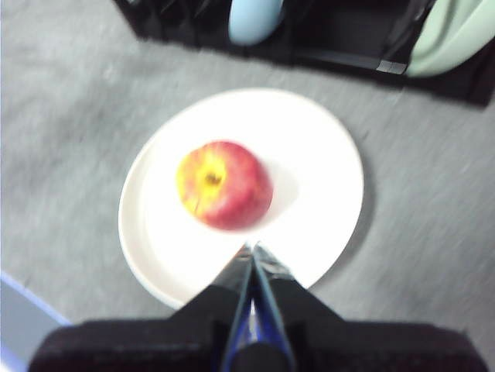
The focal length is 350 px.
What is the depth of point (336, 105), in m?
0.327
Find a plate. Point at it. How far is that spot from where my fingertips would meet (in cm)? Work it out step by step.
Where the fingertips would meet: at (253, 252), depth ≈ 13.4 cm
Plate: at (174, 253), depth ≈ 28.7 cm
Ahead = object depth - fingertip depth = 28.7 - 13.4 = 15.3 cm
Right of the fingertips ≈ -6.5 cm
Down from the fingertips ≈ 3.1 cm
Total distance = √(ahead² + right² + down²) = √(15.3² + (-6.5)² + 3.1²) = 16.9 cm
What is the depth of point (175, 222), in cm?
30.3
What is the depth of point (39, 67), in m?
0.470
